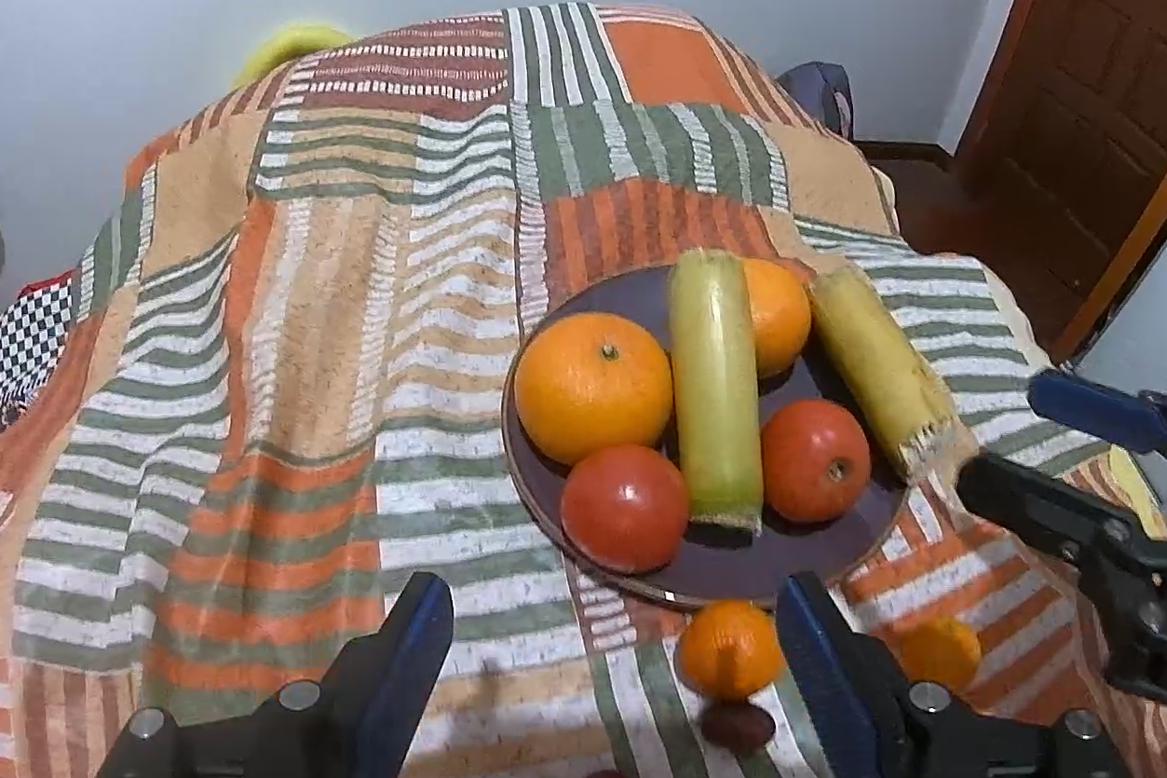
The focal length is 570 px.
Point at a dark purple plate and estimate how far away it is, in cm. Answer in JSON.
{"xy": [716, 562], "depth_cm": 22.6}
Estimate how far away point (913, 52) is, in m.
1.378
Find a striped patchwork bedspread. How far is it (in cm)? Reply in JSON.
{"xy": [204, 452], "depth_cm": 23.5}
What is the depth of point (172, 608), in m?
0.177
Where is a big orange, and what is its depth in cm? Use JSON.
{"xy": [592, 385], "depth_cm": 21.7}
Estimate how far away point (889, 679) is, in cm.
7.8
